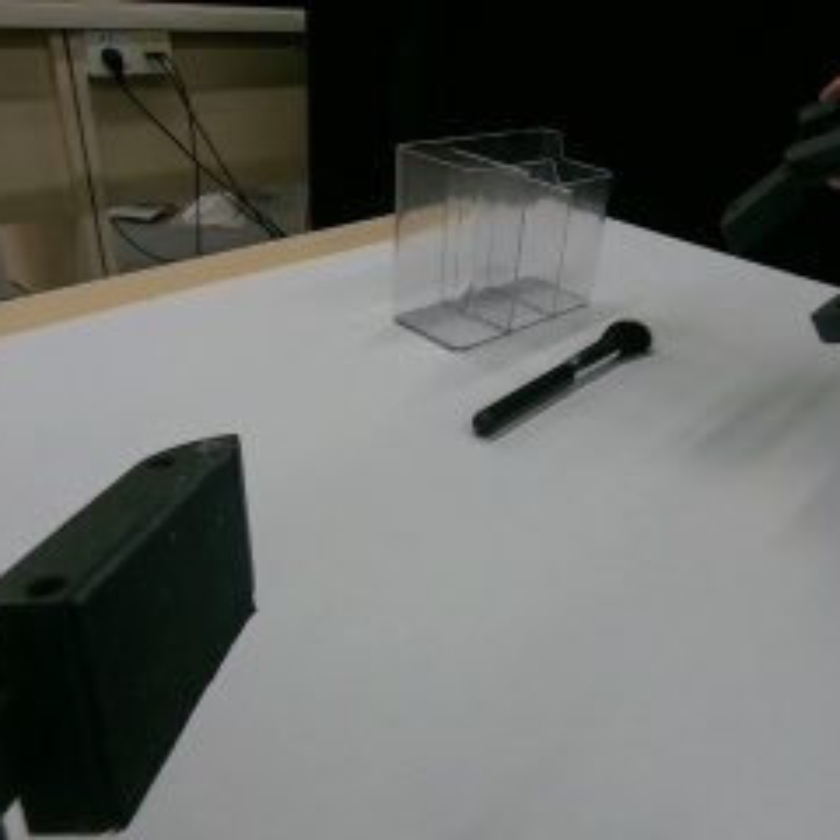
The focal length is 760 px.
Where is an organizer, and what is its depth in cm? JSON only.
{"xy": [498, 204], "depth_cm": 40.9}
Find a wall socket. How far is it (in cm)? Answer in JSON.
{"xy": [138, 43], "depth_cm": 152.2}
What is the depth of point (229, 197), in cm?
192.4
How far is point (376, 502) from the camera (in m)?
0.311
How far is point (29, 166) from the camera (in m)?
1.508
